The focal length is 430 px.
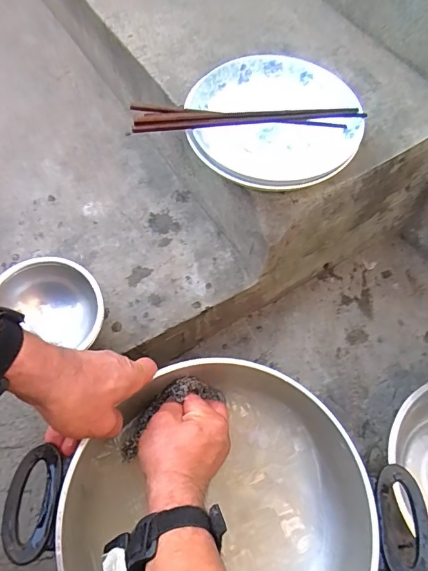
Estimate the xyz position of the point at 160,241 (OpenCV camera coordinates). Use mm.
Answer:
(-80, -65, 636)

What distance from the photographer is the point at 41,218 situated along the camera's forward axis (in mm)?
650

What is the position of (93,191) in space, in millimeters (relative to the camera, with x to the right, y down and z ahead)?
(-192, -150, 683)

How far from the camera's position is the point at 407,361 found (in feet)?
2.20

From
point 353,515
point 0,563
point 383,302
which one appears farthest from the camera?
point 383,302

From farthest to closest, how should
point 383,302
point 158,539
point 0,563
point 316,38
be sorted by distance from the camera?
point 383,302, point 316,38, point 0,563, point 158,539

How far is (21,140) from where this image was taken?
29.10 inches

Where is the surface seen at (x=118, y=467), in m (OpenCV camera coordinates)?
(-0.105, 0.201, 0.471)

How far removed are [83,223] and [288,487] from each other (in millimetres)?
457

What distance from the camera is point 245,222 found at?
0.54 m

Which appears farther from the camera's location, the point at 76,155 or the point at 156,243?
the point at 76,155

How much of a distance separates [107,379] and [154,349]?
212 millimetres

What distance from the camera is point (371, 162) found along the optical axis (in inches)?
20.60

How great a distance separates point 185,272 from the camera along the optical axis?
611 millimetres

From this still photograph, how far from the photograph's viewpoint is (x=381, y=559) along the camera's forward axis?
39.4 centimetres

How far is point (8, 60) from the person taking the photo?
866mm

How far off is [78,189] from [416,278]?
592 millimetres

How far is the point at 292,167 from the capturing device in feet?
1.76

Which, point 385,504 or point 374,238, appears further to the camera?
point 374,238

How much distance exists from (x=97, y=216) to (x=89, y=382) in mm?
353

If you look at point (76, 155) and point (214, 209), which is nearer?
point (214, 209)

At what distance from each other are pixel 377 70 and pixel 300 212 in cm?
27.2

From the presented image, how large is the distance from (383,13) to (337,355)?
500 mm
